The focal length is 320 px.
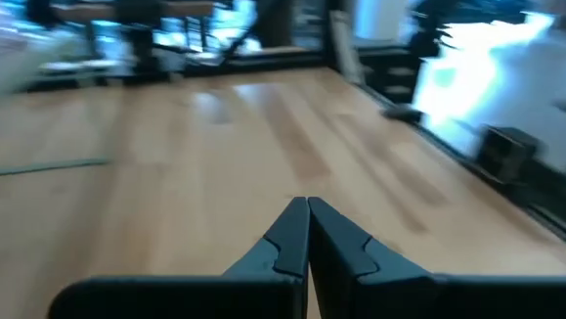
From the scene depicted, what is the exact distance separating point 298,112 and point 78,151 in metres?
0.321

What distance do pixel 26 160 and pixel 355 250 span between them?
46.8 centimetres

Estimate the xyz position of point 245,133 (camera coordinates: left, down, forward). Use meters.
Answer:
(0.053, -0.037, 0.454)

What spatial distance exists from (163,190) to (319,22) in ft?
1.673

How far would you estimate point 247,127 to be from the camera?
47.0 centimetres

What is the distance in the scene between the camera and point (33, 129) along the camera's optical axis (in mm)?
464

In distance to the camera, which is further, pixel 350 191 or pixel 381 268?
pixel 350 191

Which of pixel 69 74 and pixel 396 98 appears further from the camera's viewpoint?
pixel 396 98

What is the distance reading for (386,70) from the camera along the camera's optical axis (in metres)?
0.746

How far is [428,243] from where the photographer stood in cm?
27.5

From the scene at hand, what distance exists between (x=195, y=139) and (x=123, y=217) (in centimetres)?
16.3

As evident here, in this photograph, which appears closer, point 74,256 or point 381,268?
point 381,268

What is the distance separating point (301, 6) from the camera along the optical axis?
68.2cm

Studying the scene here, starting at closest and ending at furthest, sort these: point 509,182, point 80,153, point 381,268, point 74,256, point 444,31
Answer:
point 381,268 → point 74,256 → point 509,182 → point 80,153 → point 444,31

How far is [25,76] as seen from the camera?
251mm

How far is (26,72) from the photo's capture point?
250 mm

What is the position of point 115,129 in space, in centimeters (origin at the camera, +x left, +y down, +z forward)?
(24.8, -4.4, 46.4)

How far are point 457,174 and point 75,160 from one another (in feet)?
1.513

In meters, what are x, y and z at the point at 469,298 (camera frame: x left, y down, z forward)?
(-0.021, 0.016, 0.035)

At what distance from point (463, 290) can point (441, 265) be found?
0.835 ft

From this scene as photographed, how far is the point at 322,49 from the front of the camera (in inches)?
27.48

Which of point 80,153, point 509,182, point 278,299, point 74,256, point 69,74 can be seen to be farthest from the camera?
point 69,74

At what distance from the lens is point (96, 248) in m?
0.271
